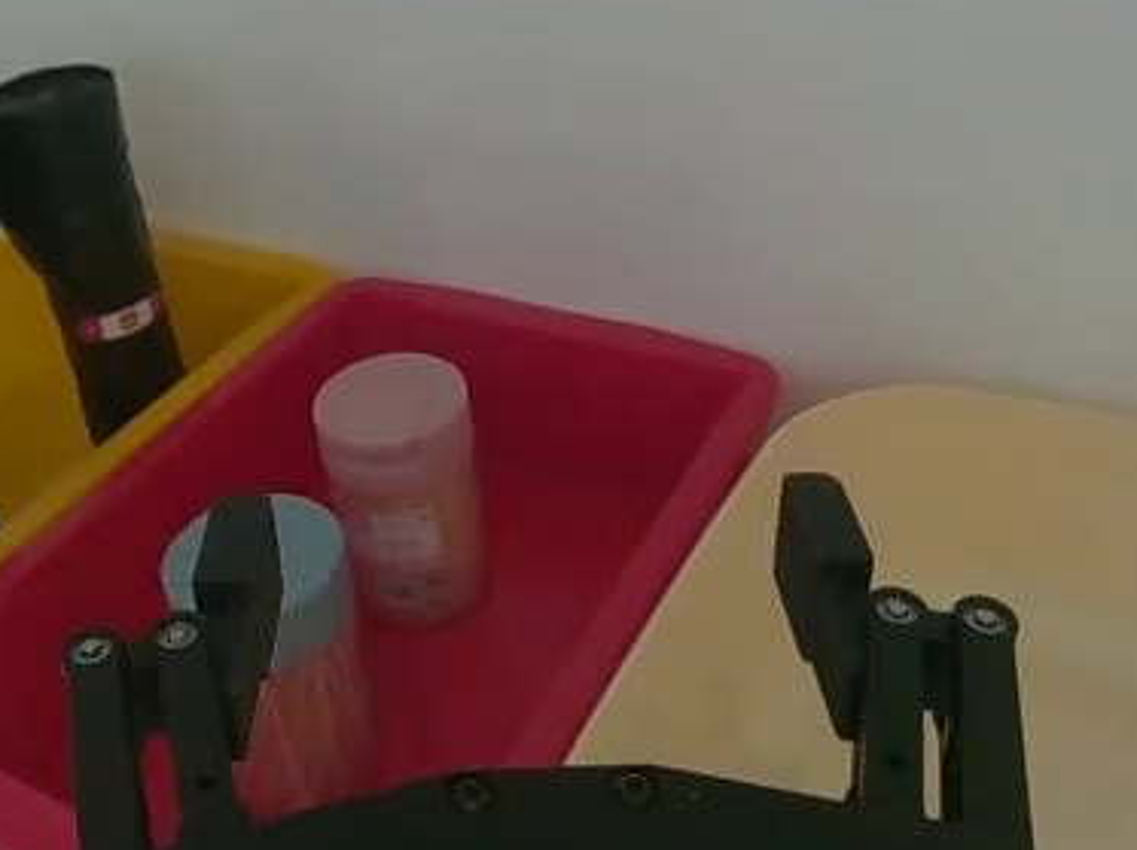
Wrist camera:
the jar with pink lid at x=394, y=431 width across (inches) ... 2
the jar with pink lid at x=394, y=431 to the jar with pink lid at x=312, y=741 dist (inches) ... 4
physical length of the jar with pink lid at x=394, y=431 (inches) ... 4
